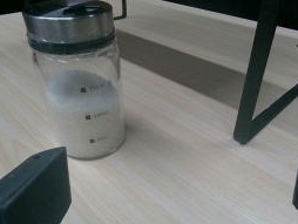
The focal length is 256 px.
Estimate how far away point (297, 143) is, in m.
0.246
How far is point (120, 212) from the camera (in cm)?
18.4
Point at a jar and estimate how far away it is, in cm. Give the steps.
Pixel: (76, 82)
Edges: (44, 84), (120, 71)
Apparent span = sqrt((120 - 44)^2 + (84 - 71)^2) = 77 px
Actual span ≈ 5.9 cm
Distance = focal length * actual span / apparent span = 256 * 5.9 / 77 = 19.6 cm
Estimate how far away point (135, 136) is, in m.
0.252
